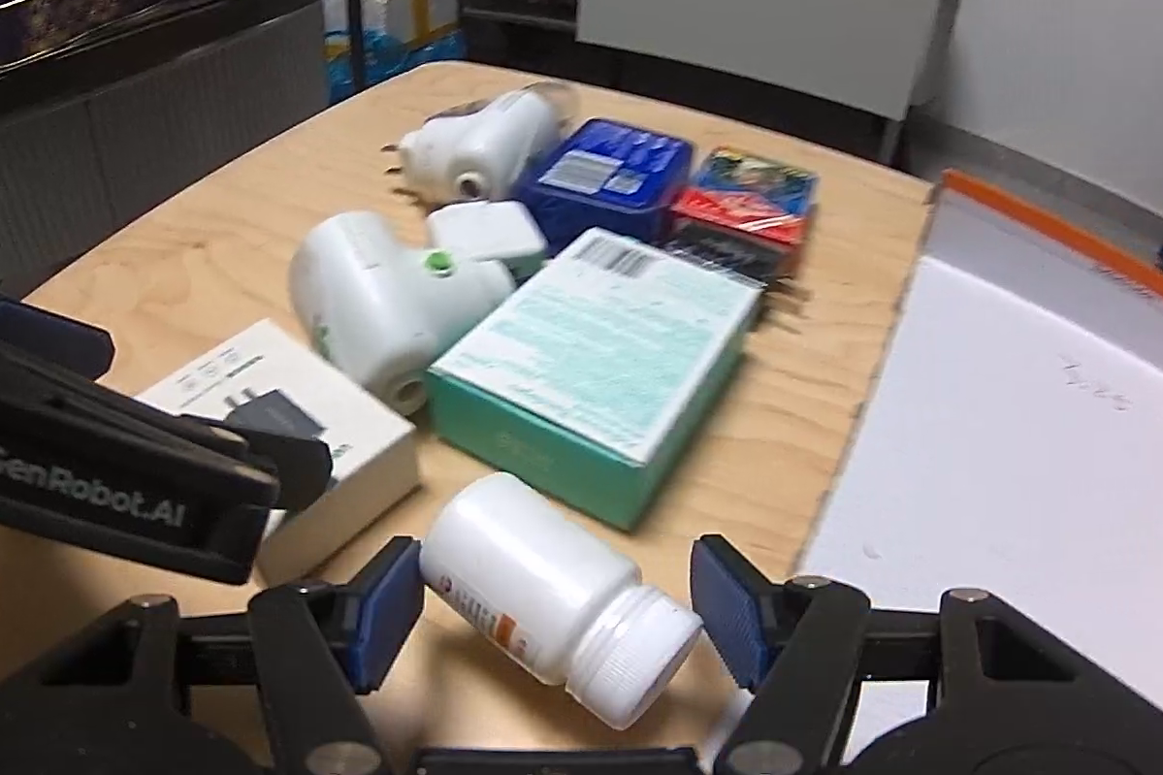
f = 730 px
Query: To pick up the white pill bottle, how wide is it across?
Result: 1.0 inches
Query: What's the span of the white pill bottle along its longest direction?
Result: 2.0 inches
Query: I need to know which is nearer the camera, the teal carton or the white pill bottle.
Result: The white pill bottle
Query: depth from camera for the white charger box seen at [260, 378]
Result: 7.9 inches
